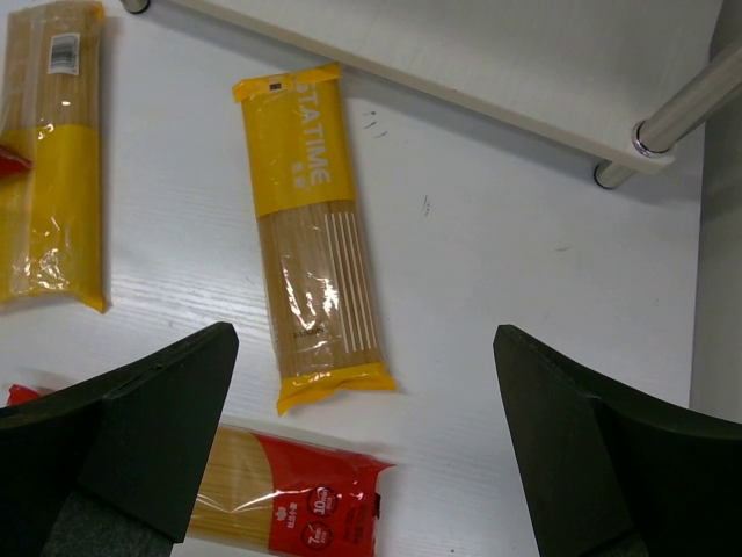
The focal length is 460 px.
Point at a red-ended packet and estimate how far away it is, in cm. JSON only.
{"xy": [279, 496], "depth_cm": 31.1}
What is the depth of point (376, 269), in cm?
37.6
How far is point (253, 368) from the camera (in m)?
0.36
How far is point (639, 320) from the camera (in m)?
0.37
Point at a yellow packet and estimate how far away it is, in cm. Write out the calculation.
Position in the image: (320, 293)
Endpoints: (279, 74), (335, 390)
Size in pixels = sqrt((335 - 279)**2 + (390 - 74)**2) = 321 px
Real size ~ 26.4 cm
Distance from the camera = focal length * real size / size in pixels = 460 * 26.4 / 321 = 37.8 cm
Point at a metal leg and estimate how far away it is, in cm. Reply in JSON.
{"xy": [714, 86], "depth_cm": 25.7}
